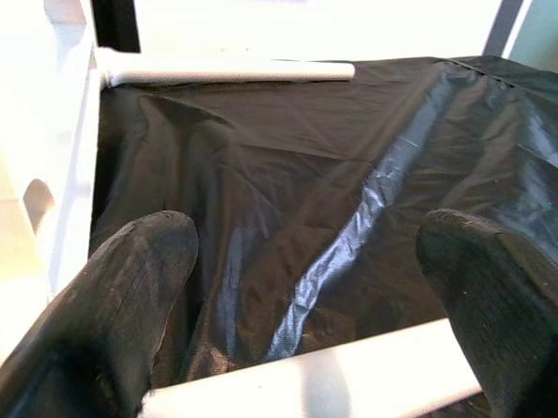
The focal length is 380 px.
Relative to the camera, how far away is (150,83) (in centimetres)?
49.1

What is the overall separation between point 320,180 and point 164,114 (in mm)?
204

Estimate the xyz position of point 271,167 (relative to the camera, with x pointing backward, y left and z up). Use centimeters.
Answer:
(-34.5, 0.7, 3.7)

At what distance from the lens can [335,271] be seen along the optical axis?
24.6 cm

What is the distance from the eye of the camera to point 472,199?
34.0 centimetres

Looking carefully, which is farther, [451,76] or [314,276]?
[451,76]

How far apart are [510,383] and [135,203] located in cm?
26.1

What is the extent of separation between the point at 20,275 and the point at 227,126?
0.314 m

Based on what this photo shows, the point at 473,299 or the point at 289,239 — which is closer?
the point at 473,299

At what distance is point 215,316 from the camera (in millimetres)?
202

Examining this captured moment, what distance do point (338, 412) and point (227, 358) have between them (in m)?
0.060

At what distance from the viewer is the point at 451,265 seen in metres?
0.087

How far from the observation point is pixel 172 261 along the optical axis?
8.7 cm

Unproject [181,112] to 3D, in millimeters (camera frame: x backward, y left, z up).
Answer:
(-436, 111, 111)

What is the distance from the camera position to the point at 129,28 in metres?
0.636

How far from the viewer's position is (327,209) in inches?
11.86

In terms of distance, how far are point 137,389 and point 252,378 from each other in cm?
9.4

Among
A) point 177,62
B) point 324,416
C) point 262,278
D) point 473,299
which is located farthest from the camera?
point 177,62

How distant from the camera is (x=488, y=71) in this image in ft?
2.339

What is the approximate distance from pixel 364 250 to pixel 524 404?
0.661ft

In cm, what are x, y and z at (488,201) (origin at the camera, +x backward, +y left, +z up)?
(-33.9, -18.5, 0.7)

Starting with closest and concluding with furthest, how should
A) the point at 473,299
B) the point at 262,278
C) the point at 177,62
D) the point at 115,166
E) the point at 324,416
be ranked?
the point at 473,299 < the point at 324,416 < the point at 262,278 < the point at 115,166 < the point at 177,62

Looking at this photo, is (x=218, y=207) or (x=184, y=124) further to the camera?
(x=184, y=124)
